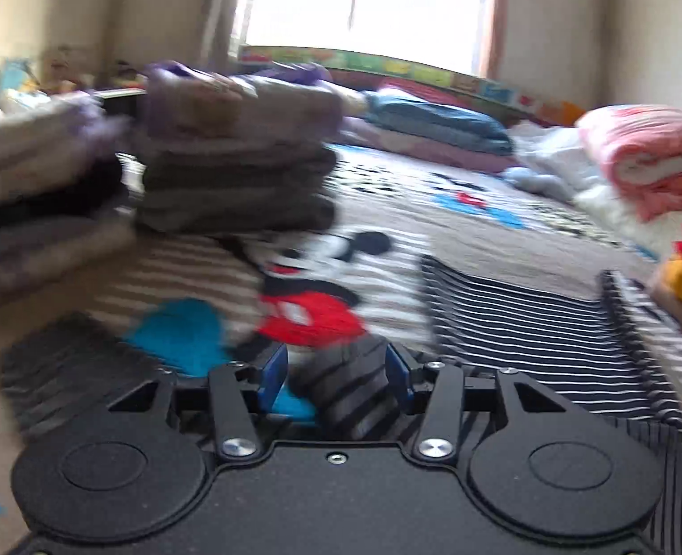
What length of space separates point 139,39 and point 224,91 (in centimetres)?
184.4

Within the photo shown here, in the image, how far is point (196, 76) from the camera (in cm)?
26.2

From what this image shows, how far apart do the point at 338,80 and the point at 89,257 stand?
1.462 metres

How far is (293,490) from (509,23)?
1.959 metres

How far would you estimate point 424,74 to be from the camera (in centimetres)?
134.0

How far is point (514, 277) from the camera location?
1.194 ft

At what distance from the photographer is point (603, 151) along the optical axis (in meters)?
0.692

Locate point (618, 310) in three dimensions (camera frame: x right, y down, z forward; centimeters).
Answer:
(34.4, 4.3, 30.2)

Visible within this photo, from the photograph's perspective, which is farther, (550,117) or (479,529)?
(550,117)

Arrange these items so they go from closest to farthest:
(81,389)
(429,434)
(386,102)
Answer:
(429,434), (81,389), (386,102)

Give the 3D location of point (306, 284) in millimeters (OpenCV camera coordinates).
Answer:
(-30, 6, 292)

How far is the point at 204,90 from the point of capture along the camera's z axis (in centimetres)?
25.4

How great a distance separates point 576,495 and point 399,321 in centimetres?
22.6

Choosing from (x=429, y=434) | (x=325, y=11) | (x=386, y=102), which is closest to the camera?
(x=429, y=434)

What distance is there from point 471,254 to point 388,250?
11.5 cm

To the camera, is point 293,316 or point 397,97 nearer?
point 293,316

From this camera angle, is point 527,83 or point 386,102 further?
point 527,83

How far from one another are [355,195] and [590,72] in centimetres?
187.1

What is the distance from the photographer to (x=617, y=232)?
27.44 inches

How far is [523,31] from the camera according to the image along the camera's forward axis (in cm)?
117.8

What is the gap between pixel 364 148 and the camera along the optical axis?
1.047 meters

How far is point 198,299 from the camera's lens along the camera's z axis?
0.826 feet

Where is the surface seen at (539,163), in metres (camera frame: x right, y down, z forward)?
(0.765, -0.435, 1.058)
